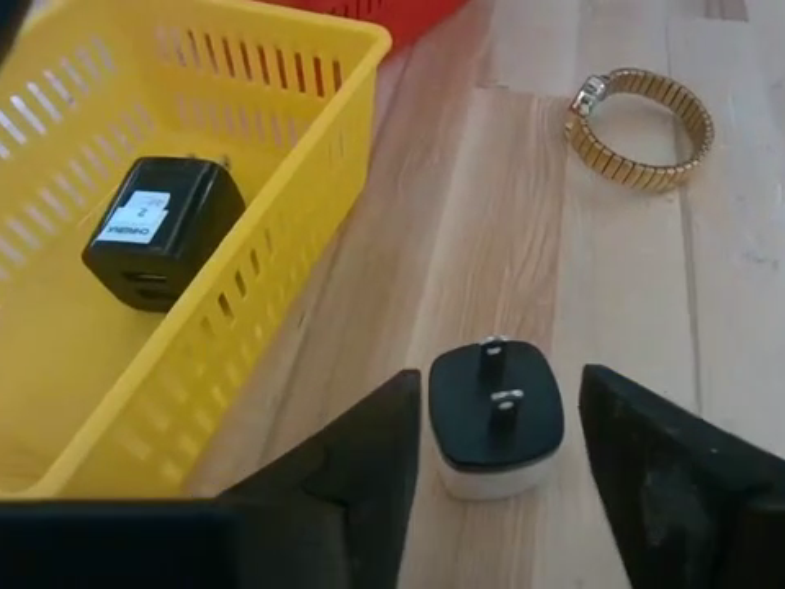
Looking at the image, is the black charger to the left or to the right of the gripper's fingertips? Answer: left
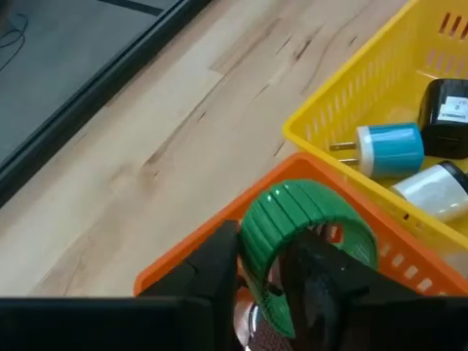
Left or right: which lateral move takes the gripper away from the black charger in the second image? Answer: left
